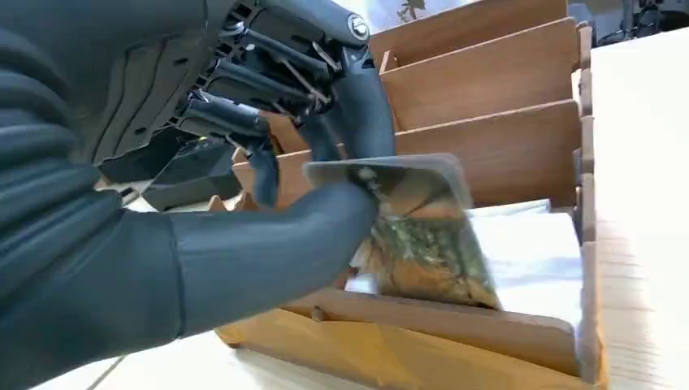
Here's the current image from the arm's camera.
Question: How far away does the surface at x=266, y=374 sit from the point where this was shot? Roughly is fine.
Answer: 209 mm

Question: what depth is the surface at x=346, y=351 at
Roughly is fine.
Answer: 168 mm

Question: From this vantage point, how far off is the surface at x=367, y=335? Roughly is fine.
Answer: 150 mm

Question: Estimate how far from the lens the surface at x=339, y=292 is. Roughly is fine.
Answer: 143 mm

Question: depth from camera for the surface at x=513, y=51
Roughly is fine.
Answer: 176 mm

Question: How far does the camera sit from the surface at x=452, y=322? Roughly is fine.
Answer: 120 mm

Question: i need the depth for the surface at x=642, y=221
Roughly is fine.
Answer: 207 mm

